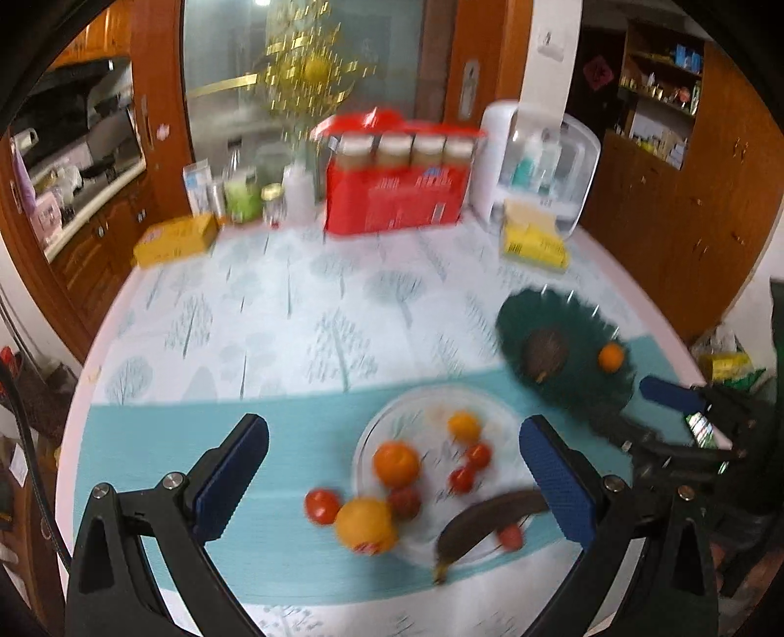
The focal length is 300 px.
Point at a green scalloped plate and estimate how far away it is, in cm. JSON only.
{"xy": [564, 314], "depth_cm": 43.1}
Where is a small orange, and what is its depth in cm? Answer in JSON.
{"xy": [611, 357], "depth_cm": 34.6}
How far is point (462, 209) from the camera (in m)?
0.67
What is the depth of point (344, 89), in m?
0.49
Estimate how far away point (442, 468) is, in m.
0.28
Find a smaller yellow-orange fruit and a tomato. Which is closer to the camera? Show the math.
Smaller yellow-orange fruit: pixel (464, 425), depth ≈ 28.5 cm
Tomato: pixel (322, 505), depth ≈ 22.1 cm
Comparison: 22.1 < 28.5
Closer: tomato
